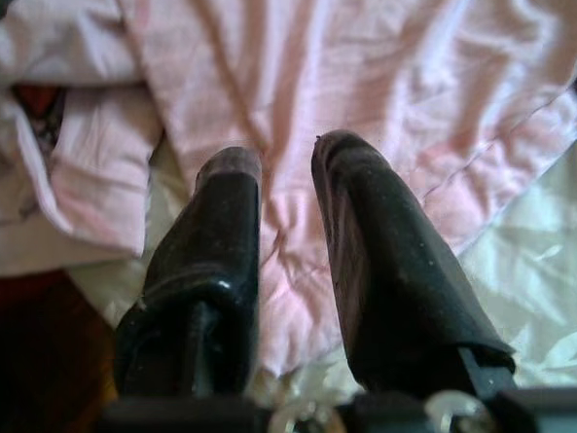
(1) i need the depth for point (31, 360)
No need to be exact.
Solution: 84 cm
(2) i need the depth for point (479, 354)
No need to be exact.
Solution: 7 cm
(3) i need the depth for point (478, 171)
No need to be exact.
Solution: 27 cm
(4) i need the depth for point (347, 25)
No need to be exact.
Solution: 28 cm
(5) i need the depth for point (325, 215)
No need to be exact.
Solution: 10 cm
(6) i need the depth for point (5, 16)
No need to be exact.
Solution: 21 cm
